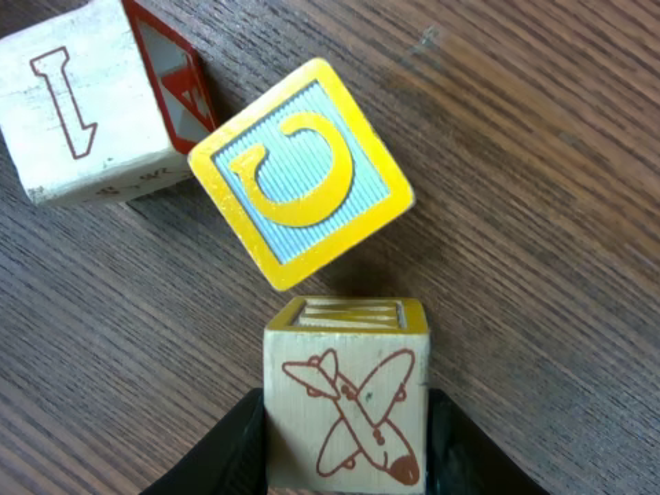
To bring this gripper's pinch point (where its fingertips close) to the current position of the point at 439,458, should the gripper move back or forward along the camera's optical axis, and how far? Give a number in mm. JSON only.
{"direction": "back", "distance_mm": 18}

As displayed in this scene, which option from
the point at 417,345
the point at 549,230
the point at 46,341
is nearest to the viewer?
the point at 417,345

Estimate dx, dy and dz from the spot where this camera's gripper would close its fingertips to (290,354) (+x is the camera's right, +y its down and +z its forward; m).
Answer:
(-0.010, -0.016, -0.017)

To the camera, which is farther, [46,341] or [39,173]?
[46,341]

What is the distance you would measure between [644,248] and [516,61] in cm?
5.0

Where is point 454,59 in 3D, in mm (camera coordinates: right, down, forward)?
(28, -41, 97)

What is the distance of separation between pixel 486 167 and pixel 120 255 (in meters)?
0.09

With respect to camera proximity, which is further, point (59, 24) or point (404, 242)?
point (404, 242)

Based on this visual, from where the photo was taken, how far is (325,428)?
79 mm

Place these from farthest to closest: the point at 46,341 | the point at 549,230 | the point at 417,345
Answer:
the point at 46,341 > the point at 549,230 > the point at 417,345

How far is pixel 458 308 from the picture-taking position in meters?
0.10

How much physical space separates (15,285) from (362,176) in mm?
102

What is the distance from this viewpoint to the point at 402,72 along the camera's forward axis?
0.10 metres

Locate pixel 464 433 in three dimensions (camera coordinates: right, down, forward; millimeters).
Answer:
(22, 30, 70)

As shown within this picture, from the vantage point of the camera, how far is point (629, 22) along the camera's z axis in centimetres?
9.1

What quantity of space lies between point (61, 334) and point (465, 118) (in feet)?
0.38

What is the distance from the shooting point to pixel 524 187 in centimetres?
9.8

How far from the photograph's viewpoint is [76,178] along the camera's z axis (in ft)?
0.26

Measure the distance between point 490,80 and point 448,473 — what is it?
0.08 metres

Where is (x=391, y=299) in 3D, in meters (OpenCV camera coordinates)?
(0.014, 0.012, 0.103)

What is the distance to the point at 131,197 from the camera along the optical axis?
106 mm

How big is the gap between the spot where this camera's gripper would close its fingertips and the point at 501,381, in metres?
0.04

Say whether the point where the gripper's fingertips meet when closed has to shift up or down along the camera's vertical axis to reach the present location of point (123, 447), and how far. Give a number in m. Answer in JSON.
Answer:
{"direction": "down", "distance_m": 0.019}

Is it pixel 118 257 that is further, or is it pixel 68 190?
pixel 118 257

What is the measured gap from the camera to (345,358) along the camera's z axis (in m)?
0.08

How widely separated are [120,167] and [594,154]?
96 mm

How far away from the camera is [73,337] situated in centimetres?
11.9
